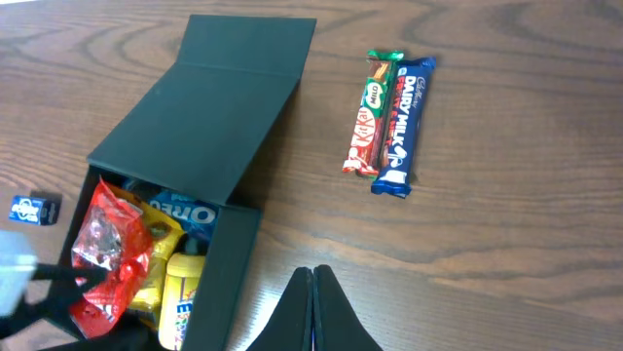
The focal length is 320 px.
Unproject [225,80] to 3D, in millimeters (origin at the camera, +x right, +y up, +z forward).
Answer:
(-106, 119, 402)

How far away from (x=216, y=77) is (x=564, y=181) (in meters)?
0.39

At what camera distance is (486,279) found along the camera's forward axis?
285 millimetres

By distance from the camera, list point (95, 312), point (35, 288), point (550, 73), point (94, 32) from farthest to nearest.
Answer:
point (94, 32) → point (35, 288) → point (95, 312) → point (550, 73)

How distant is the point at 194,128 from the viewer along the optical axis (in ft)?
1.18

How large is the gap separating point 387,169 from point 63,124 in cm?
52.9

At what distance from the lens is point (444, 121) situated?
12.55 inches

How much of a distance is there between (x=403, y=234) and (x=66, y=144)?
53.2 cm

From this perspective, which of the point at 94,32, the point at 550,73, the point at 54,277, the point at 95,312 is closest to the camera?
the point at 54,277

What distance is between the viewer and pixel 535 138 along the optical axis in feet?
0.95

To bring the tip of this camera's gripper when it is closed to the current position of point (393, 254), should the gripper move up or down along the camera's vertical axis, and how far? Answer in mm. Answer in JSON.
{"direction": "down", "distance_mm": 46}

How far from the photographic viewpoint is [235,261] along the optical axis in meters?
0.34

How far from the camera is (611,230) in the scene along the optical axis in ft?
0.85

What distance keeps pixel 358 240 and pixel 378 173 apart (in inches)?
2.86

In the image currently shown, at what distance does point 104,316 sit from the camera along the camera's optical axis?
335mm

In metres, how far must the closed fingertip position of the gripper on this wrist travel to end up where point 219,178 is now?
0.23

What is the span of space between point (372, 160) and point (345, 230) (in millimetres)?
79

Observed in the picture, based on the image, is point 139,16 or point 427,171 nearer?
point 427,171

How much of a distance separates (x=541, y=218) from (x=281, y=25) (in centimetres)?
35.5

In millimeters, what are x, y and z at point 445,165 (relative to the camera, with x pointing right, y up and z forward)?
(135, 8, 312)

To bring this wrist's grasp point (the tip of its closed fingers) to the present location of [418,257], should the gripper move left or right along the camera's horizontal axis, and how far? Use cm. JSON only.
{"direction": "right", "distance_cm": 10.7}

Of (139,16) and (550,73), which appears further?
(139,16)

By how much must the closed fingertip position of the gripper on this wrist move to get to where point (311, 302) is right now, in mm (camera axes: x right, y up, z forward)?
(1, 5, -21)

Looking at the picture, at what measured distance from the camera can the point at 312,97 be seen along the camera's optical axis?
373 mm

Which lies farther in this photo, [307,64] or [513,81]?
[307,64]

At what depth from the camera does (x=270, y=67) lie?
0.40 m

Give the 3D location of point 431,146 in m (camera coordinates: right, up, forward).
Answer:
(0.124, 0.027, 0.319)
